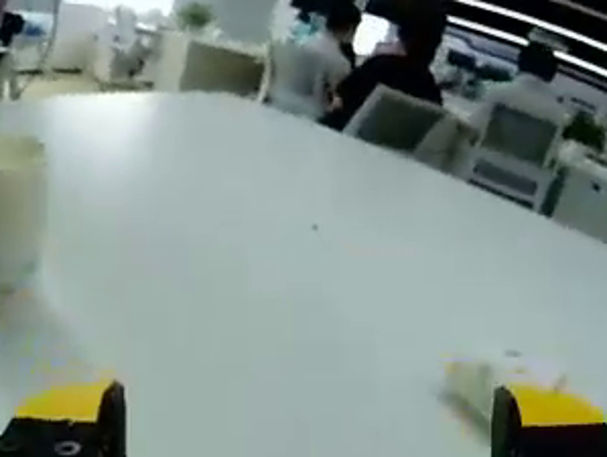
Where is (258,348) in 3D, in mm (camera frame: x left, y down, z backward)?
(36, 97, -339)

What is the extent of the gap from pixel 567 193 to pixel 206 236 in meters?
2.639

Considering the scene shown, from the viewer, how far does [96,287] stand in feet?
1.138

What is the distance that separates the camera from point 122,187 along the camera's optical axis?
0.535 metres

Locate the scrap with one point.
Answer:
[500, 380]

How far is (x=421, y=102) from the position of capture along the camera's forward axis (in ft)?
5.790

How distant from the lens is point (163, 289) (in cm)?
37.3

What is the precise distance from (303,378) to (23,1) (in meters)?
5.189

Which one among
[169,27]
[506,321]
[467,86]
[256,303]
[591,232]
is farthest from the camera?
[467,86]

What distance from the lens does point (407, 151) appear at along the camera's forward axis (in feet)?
6.777

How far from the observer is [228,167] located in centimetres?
70.2

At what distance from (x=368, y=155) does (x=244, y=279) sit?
0.661 meters

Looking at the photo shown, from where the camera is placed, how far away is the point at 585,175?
2300 mm

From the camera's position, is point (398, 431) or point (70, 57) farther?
point (70, 57)

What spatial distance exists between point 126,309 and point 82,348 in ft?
0.199

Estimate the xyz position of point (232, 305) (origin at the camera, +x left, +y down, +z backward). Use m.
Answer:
(0.064, 0.070, -0.381)

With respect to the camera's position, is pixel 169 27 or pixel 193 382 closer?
pixel 193 382

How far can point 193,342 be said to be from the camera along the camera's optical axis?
0.325 meters
